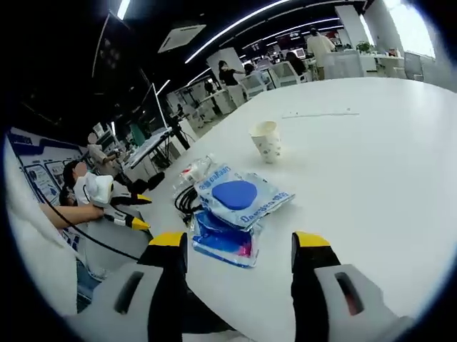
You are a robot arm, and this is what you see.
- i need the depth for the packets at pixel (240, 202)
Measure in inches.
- Approximately 9.6 in.
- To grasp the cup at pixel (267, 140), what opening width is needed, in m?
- 0.057 m or so.
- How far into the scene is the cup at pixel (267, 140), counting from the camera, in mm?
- Roughly 306 mm from the viewpoint.
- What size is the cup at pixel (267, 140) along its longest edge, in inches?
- My estimate is 4.0 in.
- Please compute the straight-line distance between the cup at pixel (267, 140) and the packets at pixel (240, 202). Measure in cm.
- They're about 14.3 cm apart.
